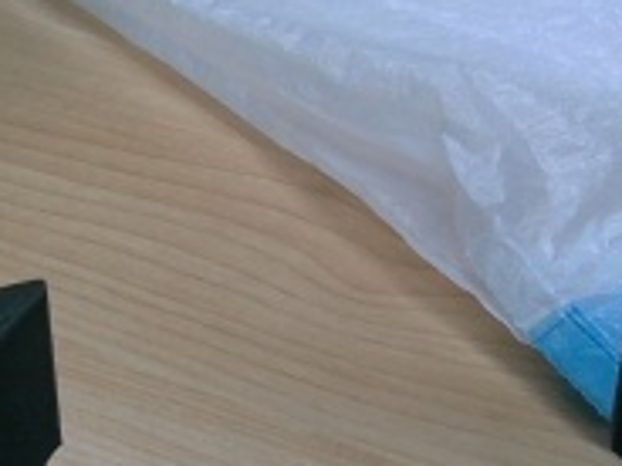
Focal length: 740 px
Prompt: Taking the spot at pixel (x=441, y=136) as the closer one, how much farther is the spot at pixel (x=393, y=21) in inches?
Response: 4.3 inches

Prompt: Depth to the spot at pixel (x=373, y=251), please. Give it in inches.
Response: 8.4 inches

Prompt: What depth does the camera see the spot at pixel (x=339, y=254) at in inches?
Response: 8.3 inches

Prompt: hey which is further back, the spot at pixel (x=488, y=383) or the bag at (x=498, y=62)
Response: the bag at (x=498, y=62)

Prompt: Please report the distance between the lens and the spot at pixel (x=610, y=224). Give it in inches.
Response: 8.2 inches

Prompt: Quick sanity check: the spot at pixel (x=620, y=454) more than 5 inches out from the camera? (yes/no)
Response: no

